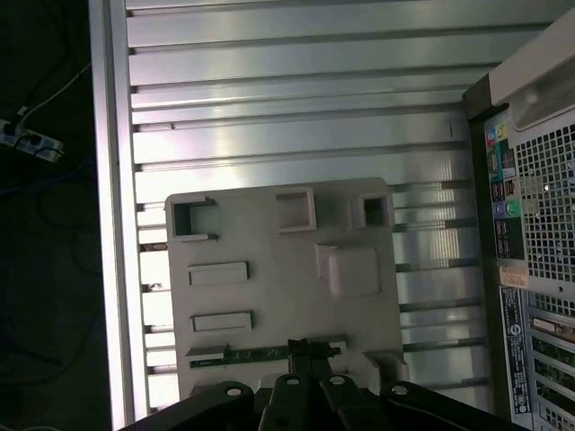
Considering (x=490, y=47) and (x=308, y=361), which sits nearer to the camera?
(x=308, y=361)

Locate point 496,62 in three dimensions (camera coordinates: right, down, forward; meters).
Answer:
(0.216, -0.163, 0.361)

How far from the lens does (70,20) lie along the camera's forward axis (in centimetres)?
120.0

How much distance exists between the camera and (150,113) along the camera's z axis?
1.163ft

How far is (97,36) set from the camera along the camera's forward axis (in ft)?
1.16

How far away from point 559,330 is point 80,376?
1.29 metres

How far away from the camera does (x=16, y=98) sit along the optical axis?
117.5 centimetres

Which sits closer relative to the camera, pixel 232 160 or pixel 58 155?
pixel 232 160

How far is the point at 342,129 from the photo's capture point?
0.36m

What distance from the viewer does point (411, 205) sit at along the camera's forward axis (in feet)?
1.17

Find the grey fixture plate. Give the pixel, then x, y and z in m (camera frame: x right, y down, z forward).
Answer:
(269, 296), at (-0.015, 0.073, 0.341)

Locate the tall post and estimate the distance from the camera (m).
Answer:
(350,268), 0.206 m

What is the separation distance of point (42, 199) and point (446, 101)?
4.099ft

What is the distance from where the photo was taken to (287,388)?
0.11 meters

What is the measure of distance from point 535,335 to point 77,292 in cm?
123.2

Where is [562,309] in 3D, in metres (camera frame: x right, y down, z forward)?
(0.216, 0.069, 0.275)

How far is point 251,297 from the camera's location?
34.0 centimetres

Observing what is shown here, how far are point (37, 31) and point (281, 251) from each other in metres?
1.37

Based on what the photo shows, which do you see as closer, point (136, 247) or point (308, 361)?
point (308, 361)
